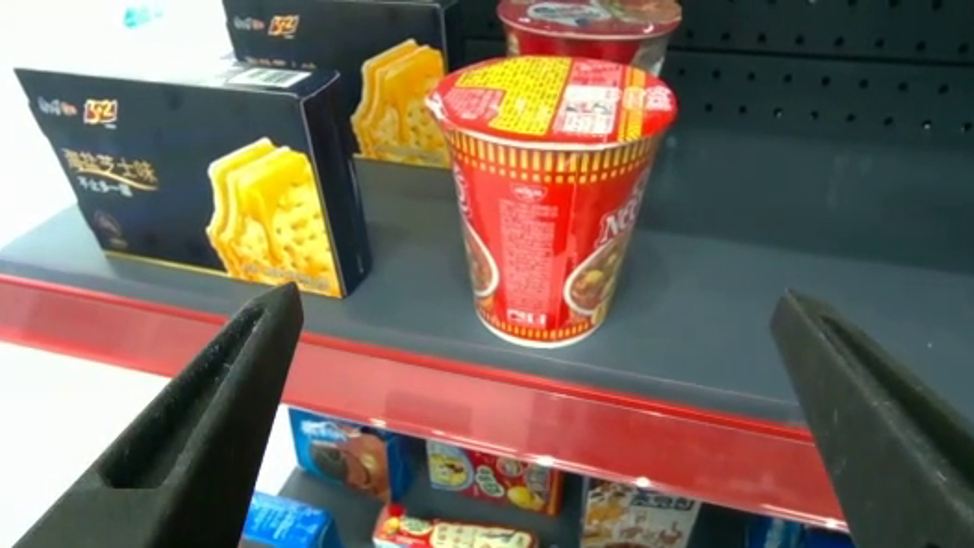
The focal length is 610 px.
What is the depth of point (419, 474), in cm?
66.0
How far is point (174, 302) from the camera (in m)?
0.296
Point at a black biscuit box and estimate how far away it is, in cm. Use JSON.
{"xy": [200, 176], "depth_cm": 27.2}
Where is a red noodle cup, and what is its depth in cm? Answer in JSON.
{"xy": [549, 195], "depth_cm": 20.9}
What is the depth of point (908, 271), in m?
0.305
